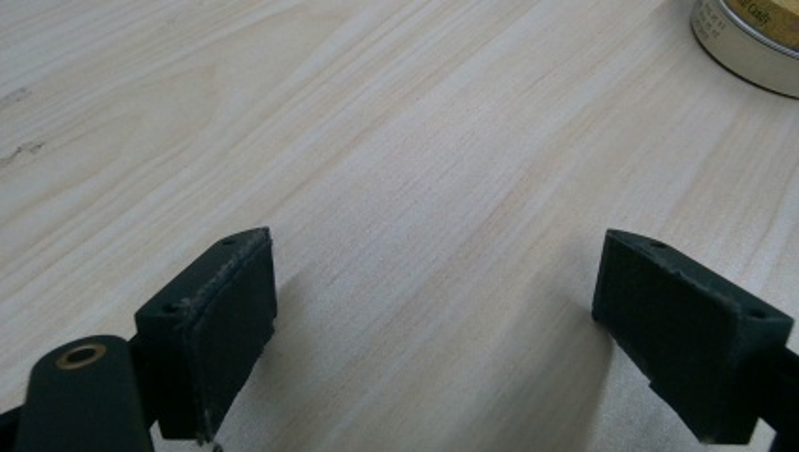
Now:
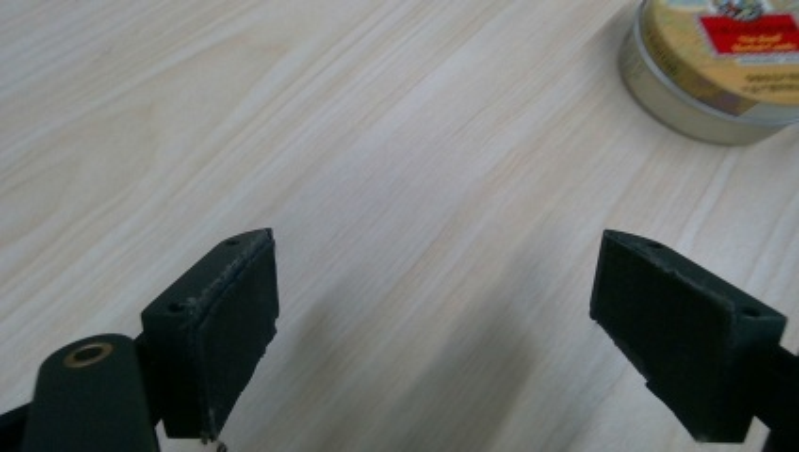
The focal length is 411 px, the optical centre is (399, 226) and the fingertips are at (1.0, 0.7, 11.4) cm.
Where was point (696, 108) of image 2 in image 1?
[793, 57]
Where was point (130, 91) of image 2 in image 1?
[194, 53]
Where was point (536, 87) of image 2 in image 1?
[606, 49]
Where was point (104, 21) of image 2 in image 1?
out of view
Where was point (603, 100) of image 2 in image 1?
[680, 61]
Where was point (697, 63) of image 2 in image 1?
[796, 6]
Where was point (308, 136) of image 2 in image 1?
[370, 94]
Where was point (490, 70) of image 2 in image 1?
[556, 35]
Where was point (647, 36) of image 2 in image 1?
out of view
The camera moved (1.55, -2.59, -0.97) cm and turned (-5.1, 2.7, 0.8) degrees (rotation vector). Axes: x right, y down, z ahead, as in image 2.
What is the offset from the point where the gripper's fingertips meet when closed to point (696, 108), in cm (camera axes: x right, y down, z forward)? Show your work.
In image 1: (793, 57)
Lens distortion: small
Without the rotation = (793, 57) rotated by (5.1, -2.7, -0.8) degrees = (770, 16)
Parallax in y = 16 - 108 = -92 px
Pixels from centre = 16 - 226 = -210 px
Depth = (focal length × move down - pixels from centre × move ahead) / parallax = (411 × (-2.59) - (-210) × (-0.97)) / (-92) = (-1064.49 - 203.7) / (-92) = -1268.19 / (-92) = 13.8 cm
Right of the camera = (x - centre x) × depth / focal length = (696 - 399) × 13.8 / 411 = 10.0 cm
Down from the camera = (y - centre y) × depth / focal length = (108 - 226) × 13.8 / 411 = -4.0 cm
Offset = (right, down, depth) - fingertips = (10.0, -4.0, 13.8) - (1.0, 0.7, 11.4) = (9.0, -4.7, 2.4) cm
Is that point where the fingertips would close? no
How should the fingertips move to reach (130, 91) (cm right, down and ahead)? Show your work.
In image 1: (194, 53)
Lens distortion: small
Without the rotation = (194, 53) rotated by (5.1, -2.7, -0.8) degrees = (157, 6)
Parallax in y = 6 - 91 = -85 px
Pixels from centre = 6 - 226 = -220 px
Depth = (focal length × move down - pixels from centre × move ahead) / parallax = (411 × (-2.59) - (-220) × (-0.97)) / (-85) = (-1064.49 - 213.4) / (-85) = -1277.89 / (-85) = 15.0 cm
Right of the camera ≈ -10.0 cm
Down from the camera ≈ -5.0 cm
Offset = (right, down, depth) - fingertips = (-10.0, -5.0, 15.0) - (1.0, 0.7, 11.4) = (-11.0, -5.7, 3.6) cm
Is that point where the fingertips would close? no
